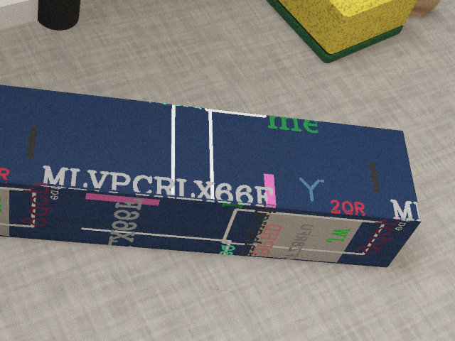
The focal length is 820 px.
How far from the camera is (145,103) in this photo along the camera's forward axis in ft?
1.08

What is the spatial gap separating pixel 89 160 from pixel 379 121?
0.16 metres

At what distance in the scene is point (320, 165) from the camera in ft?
1.08

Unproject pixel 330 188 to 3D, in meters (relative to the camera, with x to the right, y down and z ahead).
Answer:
(0.041, 0.007, 0.324)

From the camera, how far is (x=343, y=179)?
0.33 m

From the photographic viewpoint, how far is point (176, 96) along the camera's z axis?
388 mm

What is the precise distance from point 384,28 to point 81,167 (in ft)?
0.65

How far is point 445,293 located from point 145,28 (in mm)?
192

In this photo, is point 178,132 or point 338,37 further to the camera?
point 338,37

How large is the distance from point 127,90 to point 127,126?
0.07 metres

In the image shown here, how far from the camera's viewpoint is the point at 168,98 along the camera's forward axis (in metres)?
0.39

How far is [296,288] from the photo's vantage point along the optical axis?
0.34m

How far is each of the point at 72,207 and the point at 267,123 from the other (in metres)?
0.09

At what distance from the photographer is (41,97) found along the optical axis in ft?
1.05

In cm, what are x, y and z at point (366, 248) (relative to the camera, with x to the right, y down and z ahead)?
(5.8, 3.2, 34.1)

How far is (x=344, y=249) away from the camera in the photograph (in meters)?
0.34

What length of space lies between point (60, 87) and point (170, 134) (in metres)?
0.08

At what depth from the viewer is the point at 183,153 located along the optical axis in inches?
12.56

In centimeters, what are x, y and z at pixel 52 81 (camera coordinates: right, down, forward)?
(-8.0, -4.1, 37.7)

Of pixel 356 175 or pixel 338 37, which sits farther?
pixel 338 37

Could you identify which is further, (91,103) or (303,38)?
(303,38)
